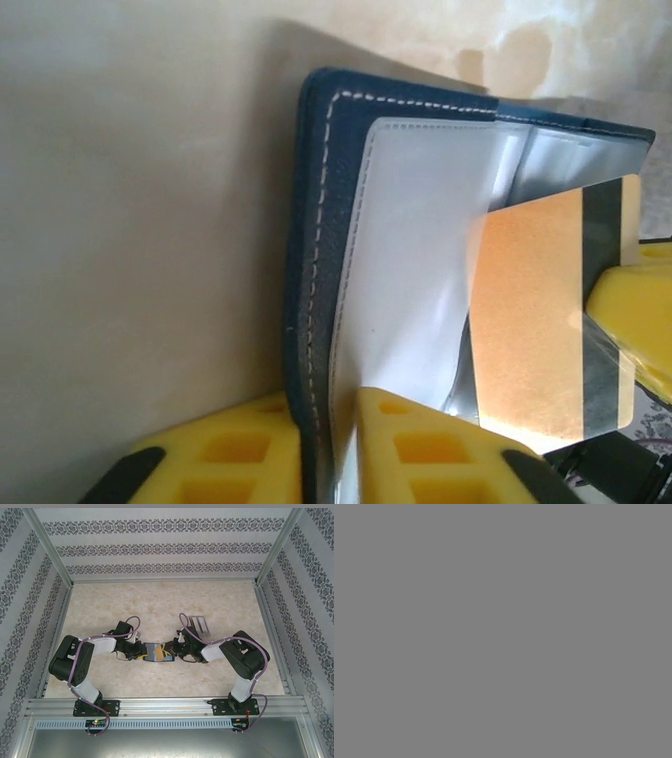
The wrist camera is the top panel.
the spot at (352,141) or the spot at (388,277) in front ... spot at (352,141)
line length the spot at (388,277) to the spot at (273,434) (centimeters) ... 3.7
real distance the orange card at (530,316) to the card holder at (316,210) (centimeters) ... 8.6
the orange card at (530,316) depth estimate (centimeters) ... 11.8
